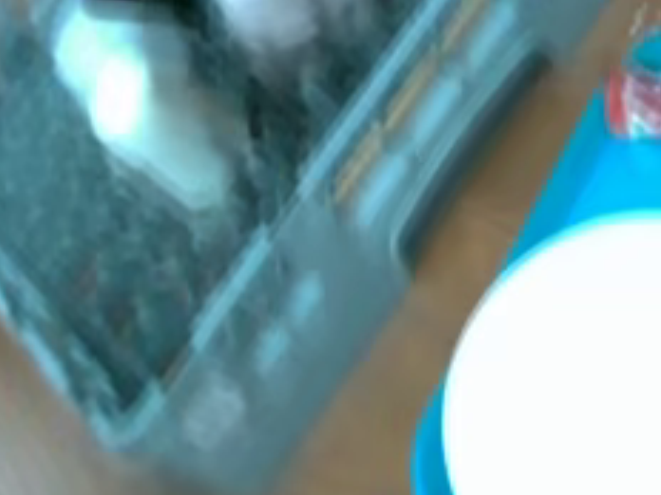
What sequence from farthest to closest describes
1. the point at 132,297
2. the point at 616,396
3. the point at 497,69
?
1. the point at 132,297
2. the point at 497,69
3. the point at 616,396

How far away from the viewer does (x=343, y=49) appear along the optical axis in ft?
2.124

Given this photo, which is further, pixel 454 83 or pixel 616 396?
pixel 454 83

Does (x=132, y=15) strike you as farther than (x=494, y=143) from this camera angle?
No

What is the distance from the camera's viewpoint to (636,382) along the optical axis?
1.427ft

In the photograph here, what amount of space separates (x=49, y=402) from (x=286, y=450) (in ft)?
0.800

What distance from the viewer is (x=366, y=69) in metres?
0.626

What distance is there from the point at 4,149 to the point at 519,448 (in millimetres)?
558

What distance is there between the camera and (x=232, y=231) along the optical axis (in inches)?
25.33

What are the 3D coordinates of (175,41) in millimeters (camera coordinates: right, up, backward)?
(-88, 119, -534)

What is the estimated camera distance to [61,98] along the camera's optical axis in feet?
2.698

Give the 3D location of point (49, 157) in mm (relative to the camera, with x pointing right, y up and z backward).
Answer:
(-239, 77, -799)

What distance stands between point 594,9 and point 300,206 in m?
0.227

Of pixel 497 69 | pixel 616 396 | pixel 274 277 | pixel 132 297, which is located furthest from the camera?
pixel 132 297

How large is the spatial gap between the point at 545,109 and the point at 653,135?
0.259 ft

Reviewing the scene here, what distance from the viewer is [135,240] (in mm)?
697

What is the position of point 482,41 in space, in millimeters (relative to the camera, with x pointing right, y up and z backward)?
(87, 117, -518)

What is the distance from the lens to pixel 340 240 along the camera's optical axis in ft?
1.669

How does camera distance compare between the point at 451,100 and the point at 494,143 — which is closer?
the point at 451,100

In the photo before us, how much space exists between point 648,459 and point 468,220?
18.4 centimetres

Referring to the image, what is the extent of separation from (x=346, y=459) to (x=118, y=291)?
0.804 feet

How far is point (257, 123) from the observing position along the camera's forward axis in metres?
0.616

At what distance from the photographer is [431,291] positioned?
54.2 centimetres
